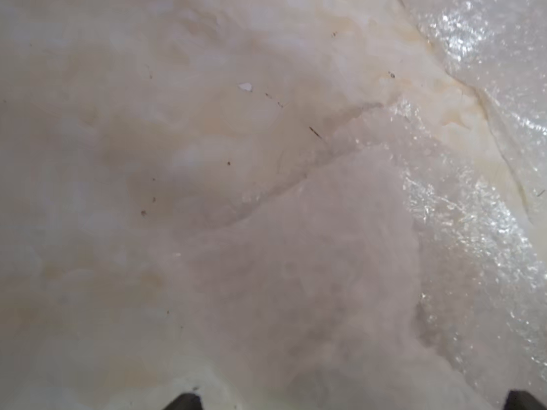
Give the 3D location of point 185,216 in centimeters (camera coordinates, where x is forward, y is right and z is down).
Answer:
(17.5, -4.0, 0.6)

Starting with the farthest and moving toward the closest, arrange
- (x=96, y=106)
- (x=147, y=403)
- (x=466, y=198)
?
1. (x=466, y=198)
2. (x=96, y=106)
3. (x=147, y=403)

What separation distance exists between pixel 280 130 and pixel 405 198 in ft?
0.278

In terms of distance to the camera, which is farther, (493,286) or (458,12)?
(458,12)

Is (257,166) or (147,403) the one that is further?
(257,166)

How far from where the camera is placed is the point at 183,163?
0.182m

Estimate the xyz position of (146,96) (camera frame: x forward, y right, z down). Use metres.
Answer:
(0.187, -0.060, -0.050)

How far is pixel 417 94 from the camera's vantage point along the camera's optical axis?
0.717 ft

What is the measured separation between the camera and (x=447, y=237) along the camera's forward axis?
196 millimetres

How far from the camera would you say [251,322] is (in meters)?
0.167

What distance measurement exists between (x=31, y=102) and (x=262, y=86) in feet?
0.339

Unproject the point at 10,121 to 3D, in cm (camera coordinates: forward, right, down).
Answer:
(17.5, -10.9, -3.3)

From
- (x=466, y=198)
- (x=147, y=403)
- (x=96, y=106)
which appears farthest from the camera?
(x=466, y=198)

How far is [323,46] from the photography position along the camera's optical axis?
0.214 m

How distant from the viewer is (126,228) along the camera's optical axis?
0.559 ft

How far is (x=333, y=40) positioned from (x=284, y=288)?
0.492ft

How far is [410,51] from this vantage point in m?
0.227

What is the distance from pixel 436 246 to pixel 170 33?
189mm

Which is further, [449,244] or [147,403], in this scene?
[449,244]

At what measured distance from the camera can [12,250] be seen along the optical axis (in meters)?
0.162

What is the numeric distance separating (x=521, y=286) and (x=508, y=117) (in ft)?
0.372

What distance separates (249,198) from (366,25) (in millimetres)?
142

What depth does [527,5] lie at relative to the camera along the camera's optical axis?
19.9 centimetres
